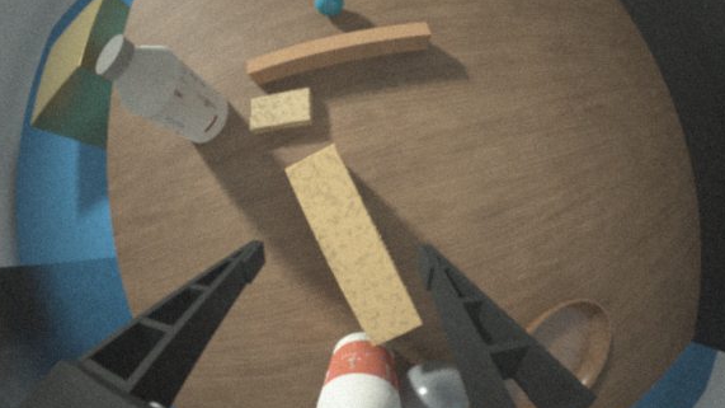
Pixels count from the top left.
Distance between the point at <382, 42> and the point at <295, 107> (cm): 9.7
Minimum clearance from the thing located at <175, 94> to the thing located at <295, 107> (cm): 3.1
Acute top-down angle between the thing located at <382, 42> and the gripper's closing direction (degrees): 13
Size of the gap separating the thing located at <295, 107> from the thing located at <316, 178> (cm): 4.5
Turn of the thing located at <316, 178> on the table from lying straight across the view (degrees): 64
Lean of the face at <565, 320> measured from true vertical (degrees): 90
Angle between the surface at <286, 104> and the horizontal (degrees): 0
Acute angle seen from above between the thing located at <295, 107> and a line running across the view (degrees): 6
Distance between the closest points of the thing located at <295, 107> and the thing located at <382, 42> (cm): 2.1
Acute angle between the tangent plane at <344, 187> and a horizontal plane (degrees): 1
